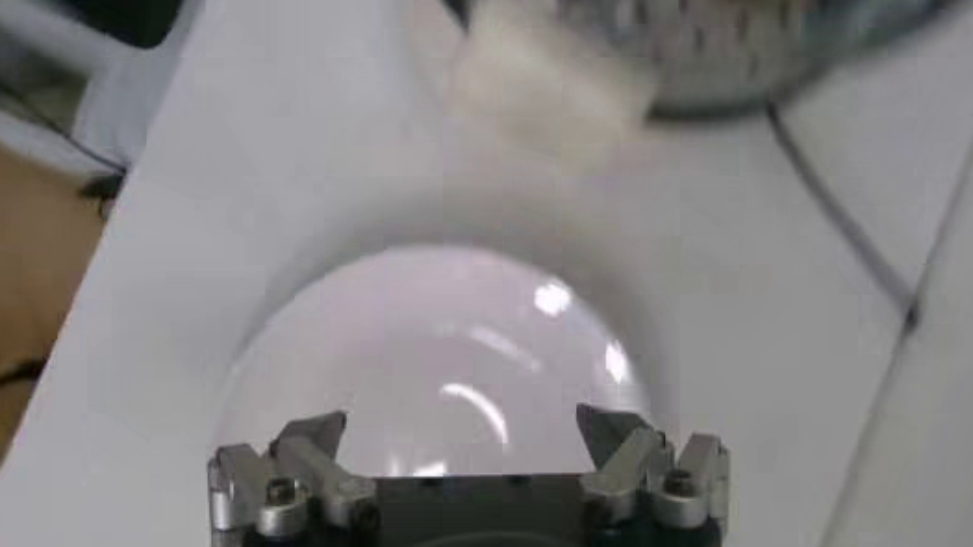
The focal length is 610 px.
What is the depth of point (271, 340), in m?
0.417
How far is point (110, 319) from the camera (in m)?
0.427
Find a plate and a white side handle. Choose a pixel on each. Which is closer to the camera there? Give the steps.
Plate: at (408, 356), depth ≈ 44.2 cm
White side handle: at (553, 76), depth ≈ 25.4 cm
Comparison: 25.4 < 44.2
Answer: white side handle
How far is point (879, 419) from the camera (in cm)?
48.2
